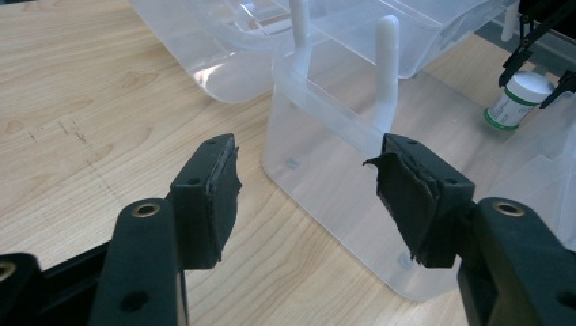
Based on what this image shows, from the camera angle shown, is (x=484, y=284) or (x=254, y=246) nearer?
(x=484, y=284)

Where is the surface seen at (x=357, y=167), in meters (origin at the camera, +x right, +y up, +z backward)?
(0.046, -0.003, -0.194)

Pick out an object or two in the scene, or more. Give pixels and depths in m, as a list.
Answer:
- white bottle (516, 99): 0.310 m
- box (340, 169): 0.196 m

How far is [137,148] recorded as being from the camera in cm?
23.9

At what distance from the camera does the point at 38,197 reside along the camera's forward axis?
199mm

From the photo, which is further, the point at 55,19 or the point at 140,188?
the point at 55,19

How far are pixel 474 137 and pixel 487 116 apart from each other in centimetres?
2.9

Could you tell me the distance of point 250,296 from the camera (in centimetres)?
18.8

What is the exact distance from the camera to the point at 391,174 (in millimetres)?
100

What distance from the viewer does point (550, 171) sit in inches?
7.30

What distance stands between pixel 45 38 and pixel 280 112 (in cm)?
27.6

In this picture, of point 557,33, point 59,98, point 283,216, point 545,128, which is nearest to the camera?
point 283,216

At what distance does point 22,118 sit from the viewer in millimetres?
234

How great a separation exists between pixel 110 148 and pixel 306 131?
15.9 centimetres

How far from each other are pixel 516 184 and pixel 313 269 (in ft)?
0.519

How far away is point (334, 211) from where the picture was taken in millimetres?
231

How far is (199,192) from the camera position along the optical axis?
0.076m

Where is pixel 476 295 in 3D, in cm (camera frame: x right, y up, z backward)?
(4.4, -3.1, -6.8)
